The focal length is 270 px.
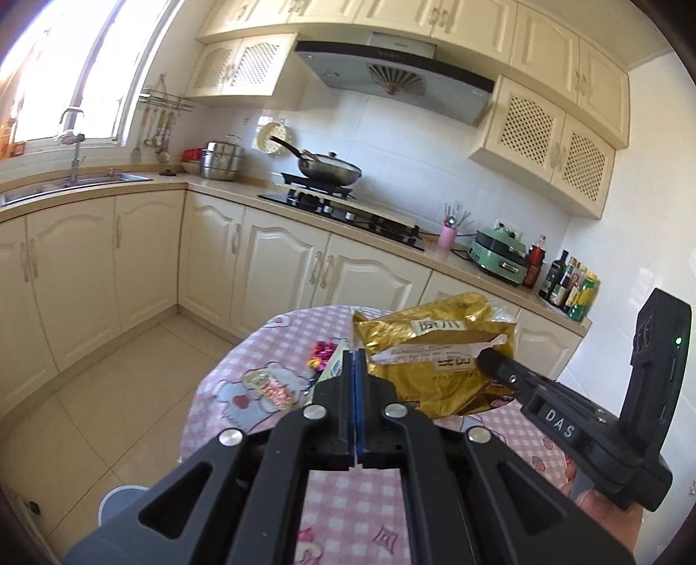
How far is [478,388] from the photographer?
0.174 m

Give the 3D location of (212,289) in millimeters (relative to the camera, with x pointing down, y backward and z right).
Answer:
(-2, -1245, -705)

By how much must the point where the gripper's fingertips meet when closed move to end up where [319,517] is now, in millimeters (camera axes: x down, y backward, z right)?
(167, -41, -27)

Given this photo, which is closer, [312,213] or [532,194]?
[312,213]

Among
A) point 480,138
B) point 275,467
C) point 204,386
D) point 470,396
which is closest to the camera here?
point 275,467

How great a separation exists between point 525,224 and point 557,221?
24.2cm

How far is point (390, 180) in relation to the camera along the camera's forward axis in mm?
1415

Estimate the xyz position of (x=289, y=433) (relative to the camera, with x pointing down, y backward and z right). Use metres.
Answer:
(0.041, -0.068, -0.018)

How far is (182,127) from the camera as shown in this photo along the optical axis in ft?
4.355

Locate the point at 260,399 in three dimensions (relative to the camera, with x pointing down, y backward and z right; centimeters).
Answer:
(12.9, -28.4, -10.6)

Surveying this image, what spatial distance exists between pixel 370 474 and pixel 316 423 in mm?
221

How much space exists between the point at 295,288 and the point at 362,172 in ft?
2.619

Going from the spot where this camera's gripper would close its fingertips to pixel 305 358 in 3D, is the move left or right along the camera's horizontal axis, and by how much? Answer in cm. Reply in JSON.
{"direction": "left", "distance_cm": 6.6}

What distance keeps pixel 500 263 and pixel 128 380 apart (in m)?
1.705

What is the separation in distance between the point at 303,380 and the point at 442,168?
1396 millimetres

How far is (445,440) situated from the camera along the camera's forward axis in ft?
0.236

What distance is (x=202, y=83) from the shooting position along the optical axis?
1150 mm

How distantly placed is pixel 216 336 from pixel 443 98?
173.6 cm

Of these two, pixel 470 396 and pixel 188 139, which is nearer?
pixel 470 396

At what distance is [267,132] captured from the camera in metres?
1.448

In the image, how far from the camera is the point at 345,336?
0.470 meters

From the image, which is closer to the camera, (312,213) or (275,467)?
(275,467)

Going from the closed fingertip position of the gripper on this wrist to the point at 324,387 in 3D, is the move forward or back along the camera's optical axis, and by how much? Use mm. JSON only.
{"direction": "back", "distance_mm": 34}

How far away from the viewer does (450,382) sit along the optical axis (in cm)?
17.6

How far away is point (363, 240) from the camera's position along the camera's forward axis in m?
0.988

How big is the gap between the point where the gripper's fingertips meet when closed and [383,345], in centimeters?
5.1

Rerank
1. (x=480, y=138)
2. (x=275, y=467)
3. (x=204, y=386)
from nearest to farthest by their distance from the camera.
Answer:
(x=275, y=467) → (x=204, y=386) → (x=480, y=138)
